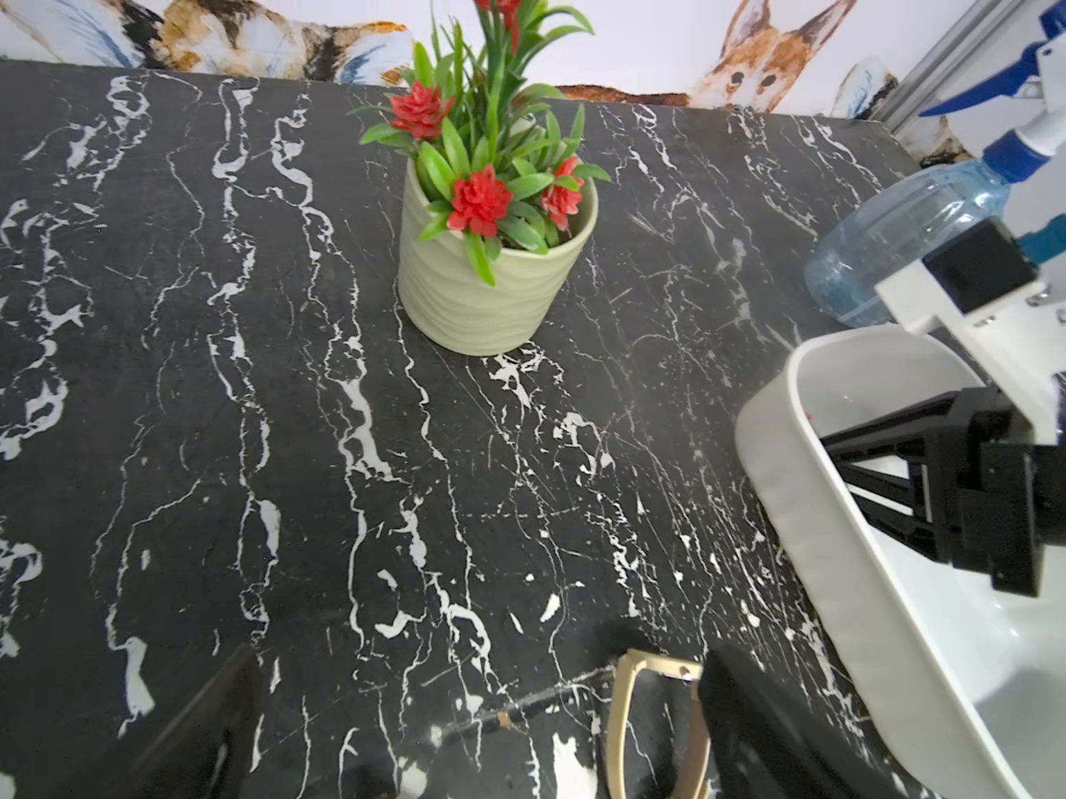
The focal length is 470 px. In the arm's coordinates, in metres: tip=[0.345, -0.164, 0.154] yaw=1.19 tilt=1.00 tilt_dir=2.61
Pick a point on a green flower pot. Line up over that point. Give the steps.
Green flower pot: at (480, 319)
Spot straight below the gripper: (414, 680)
Offset right in the image ≈ 0.021 m
Offset up in the image ≈ 0.162 m
Image right, in the arm's axes = (cos(yaw), sin(yaw)) = (cos(1.19), sin(1.19)) = (0.372, 0.928)
Image up, in the arm's axes = (-sin(yaw), cos(yaw)) = (-0.928, 0.372)
Move = offset right × image right + offset up × image up = 0.021 × (0.372, 0.928) + 0.162 × (-0.928, 0.372) = (-0.143, 0.080) m
Target = tip + move = (0.345, -0.164) + (-0.143, 0.080) = (0.202, -0.084) m
Distance to move = √((-0.143)² + 0.080²) = 0.164 m
Lined up already (within 0.02 m)? 0.164 ≥ 0.02, so no
